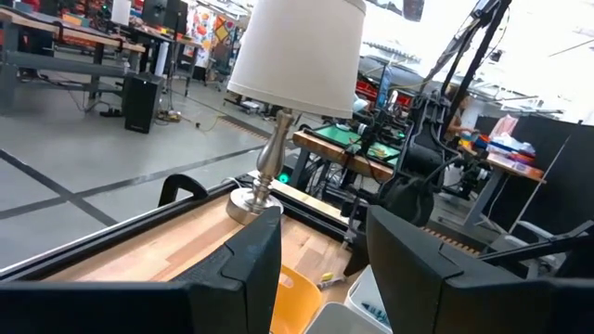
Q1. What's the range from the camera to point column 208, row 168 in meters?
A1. 3.13 m

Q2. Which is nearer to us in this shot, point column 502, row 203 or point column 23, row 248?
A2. point column 23, row 248

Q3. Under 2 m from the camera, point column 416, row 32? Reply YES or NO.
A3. NO

